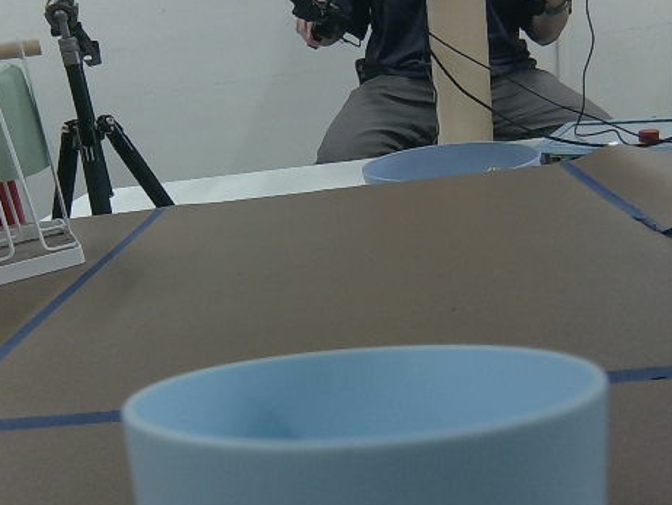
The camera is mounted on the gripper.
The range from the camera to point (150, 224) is 62.9 cm.
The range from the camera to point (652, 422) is 25.4 cm.
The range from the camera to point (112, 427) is 29.6 cm.
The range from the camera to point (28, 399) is 33.0 cm.
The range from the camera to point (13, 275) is 51.4 cm.
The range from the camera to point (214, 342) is 36.7 cm.
